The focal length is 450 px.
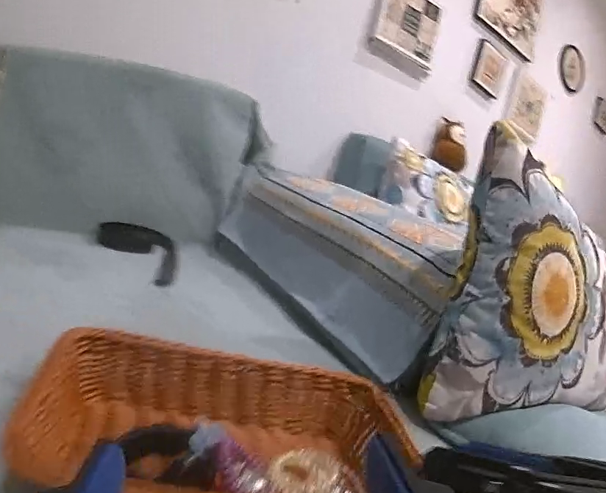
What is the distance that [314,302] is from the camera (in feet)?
2.581

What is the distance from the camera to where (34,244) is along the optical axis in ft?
2.583

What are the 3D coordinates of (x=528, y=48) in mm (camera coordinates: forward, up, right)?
(1882, 1010, 1115)

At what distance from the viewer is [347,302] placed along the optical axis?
2.407 ft

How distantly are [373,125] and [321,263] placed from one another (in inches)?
36.85

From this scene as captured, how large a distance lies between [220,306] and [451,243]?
398 mm

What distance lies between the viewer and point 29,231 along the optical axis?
879 millimetres

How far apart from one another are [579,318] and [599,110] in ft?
8.553

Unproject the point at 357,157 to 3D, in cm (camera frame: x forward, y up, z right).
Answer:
(151.1, 30.2, 18.5)

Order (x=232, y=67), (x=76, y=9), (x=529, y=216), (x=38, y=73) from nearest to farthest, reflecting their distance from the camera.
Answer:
(x=529, y=216) → (x=38, y=73) → (x=76, y=9) → (x=232, y=67)

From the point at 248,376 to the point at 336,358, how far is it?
0.310 metres

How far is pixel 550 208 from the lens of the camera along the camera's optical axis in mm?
516

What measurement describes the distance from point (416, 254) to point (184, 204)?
64.8 cm

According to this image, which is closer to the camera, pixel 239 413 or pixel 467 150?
pixel 239 413

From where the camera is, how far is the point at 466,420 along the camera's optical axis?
1.677 ft

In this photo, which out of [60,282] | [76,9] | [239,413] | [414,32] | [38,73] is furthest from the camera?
[414,32]

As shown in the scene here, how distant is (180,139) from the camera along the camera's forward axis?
1.114 meters

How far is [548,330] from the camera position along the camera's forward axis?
0.509 meters

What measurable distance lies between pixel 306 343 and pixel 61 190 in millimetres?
692

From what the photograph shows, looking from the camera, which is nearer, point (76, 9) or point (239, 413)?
point (239, 413)

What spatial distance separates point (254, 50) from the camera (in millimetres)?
1315

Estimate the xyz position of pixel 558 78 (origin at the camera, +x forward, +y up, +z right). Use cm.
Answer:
(207.9, 97.4, 140.4)

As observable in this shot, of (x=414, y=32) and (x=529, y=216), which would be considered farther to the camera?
(x=414, y=32)
